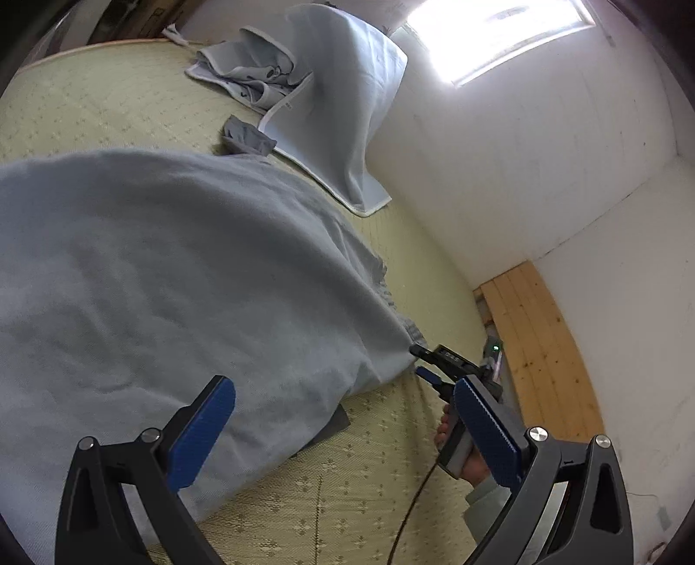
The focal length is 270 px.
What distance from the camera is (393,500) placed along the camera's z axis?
0.28 metres

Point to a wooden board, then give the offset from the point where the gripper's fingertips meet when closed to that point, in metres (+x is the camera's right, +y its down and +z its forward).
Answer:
[539, 348], offset (1.013, 0.218, 0.967)

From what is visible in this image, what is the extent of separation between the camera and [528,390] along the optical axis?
102.5 cm

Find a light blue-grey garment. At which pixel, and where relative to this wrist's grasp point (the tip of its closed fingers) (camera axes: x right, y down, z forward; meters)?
(183,278), offset (-0.116, -0.050, 0.041)

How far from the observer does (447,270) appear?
118.2cm

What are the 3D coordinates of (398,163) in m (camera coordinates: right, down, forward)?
(0.248, -0.608, 1.079)

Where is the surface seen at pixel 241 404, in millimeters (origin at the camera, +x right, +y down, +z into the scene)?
(-70, 73, 166)

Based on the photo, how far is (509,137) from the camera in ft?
3.02

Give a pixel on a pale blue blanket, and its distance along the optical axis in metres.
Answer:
(330, 100), 0.574 metres

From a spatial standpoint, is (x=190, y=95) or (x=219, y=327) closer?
(x=219, y=327)

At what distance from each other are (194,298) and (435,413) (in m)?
0.47

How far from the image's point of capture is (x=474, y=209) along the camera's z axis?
3.968ft

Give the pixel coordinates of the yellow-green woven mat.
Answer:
[109, 100]

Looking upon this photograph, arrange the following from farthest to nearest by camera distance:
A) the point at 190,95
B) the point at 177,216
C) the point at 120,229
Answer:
the point at 190,95 > the point at 177,216 > the point at 120,229

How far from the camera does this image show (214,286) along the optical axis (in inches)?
7.50

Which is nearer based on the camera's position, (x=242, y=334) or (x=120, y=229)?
(x=120, y=229)

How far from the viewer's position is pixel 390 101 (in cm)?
71.8

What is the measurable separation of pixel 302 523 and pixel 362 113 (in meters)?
0.80

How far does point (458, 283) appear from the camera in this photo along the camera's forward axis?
49.08 inches

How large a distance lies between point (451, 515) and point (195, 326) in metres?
0.52

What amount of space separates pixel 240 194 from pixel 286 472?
0.815 feet

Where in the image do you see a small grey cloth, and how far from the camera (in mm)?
(248, 137), 408 mm
